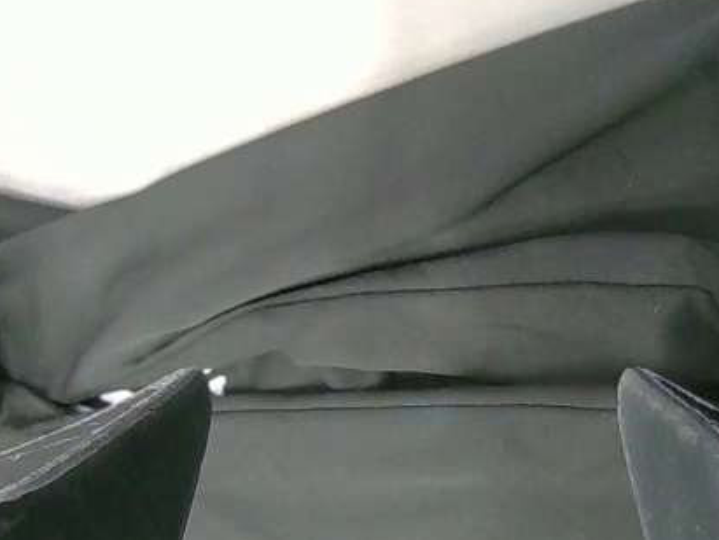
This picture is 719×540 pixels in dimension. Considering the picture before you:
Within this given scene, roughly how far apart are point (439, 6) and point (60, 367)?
0.946 ft

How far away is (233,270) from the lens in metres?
0.271

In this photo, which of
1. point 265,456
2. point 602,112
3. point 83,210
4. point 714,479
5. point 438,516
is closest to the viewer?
point 714,479

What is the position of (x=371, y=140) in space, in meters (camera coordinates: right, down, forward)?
(0.004, -0.040, 0.217)

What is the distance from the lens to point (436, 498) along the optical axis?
0.231 m

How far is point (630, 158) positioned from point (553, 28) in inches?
1.54

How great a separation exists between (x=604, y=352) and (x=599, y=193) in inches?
1.70

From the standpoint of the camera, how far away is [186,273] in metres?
0.291

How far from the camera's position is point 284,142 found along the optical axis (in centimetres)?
24.3

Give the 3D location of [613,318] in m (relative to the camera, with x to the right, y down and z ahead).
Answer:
(0.067, 0.013, 0.176)

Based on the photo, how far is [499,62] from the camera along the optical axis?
0.598ft

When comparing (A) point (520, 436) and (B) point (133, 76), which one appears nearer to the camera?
(A) point (520, 436)

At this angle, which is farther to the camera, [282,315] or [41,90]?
[41,90]

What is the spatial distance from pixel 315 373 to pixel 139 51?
0.149 m

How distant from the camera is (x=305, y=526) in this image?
0.282 meters

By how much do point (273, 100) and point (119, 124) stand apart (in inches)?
3.85

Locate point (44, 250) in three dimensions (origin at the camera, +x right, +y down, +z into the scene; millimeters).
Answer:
(-155, -9, 356)

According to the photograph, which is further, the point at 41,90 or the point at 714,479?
the point at 41,90

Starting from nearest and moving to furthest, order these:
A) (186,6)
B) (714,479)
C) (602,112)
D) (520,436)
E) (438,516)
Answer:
(714,479) < (602,112) < (520,436) < (438,516) < (186,6)

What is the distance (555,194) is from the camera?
17.8cm

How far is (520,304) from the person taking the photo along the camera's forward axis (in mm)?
194

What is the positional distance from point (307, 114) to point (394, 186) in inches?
1.69

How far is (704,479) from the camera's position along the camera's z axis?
0.099 meters
